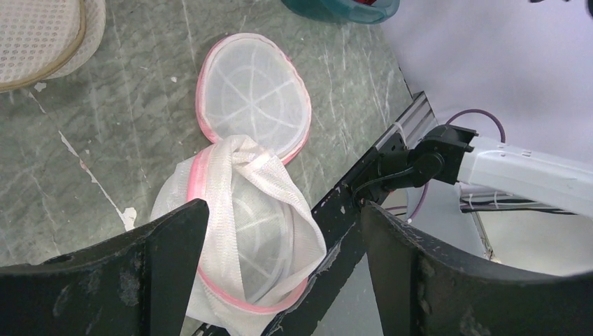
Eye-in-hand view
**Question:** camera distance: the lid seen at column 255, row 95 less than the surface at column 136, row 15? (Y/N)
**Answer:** N.

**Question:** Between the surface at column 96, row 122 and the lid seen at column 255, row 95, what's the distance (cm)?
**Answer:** 17.7

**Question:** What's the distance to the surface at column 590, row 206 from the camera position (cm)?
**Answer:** 33.7

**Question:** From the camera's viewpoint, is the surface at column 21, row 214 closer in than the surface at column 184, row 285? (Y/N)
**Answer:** N.

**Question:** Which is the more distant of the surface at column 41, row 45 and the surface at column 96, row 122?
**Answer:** surface at column 96, row 122

